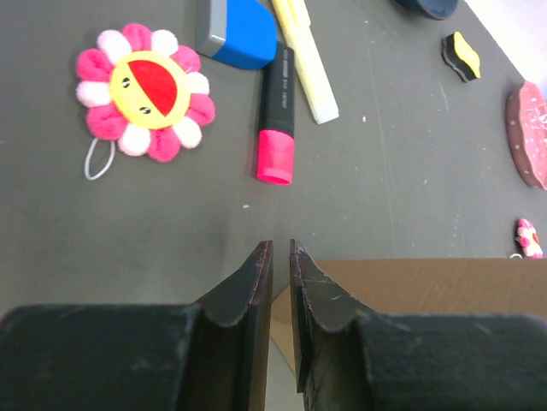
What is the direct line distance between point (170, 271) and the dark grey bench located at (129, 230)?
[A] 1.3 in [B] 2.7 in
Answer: A
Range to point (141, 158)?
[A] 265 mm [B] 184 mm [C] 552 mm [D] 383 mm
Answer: B
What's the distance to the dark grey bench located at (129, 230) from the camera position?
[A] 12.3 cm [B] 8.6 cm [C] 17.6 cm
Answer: C
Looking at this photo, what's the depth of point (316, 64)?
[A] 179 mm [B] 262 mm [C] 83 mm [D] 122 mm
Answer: B
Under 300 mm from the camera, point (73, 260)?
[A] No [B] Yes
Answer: B
